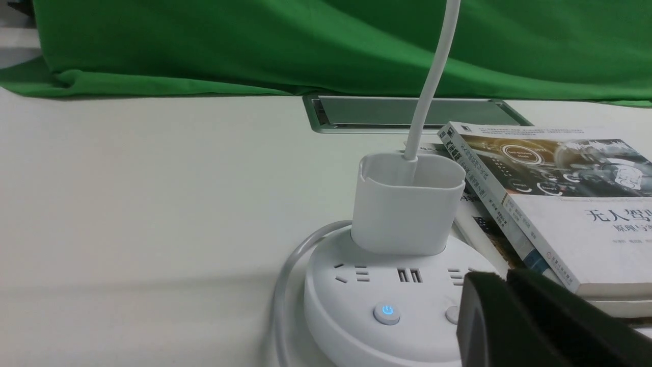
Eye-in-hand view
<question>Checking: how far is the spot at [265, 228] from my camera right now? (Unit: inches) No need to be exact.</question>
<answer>~15 in</answer>
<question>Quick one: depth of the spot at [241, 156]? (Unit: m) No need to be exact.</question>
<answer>~0.49 m</answer>
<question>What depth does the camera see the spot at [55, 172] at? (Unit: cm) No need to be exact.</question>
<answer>~43 cm</answer>
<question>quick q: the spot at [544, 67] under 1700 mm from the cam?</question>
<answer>yes</answer>
